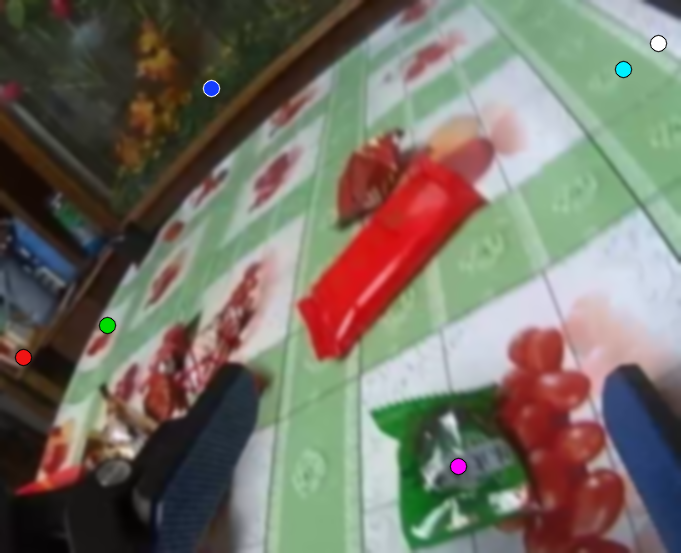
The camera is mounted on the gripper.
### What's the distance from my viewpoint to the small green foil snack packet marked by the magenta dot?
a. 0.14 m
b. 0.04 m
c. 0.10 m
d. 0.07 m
a

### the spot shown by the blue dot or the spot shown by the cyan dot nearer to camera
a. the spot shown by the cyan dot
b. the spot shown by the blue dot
a

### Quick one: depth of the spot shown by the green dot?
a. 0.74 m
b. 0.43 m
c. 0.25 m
a

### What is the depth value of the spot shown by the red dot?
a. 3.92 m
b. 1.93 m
b

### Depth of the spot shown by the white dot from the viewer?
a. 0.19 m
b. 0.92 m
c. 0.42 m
a

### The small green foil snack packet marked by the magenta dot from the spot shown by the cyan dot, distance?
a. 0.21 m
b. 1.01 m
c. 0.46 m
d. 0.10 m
a

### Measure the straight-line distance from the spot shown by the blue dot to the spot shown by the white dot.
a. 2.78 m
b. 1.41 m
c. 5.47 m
b

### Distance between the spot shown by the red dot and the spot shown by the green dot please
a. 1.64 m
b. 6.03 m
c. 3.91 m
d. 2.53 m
a

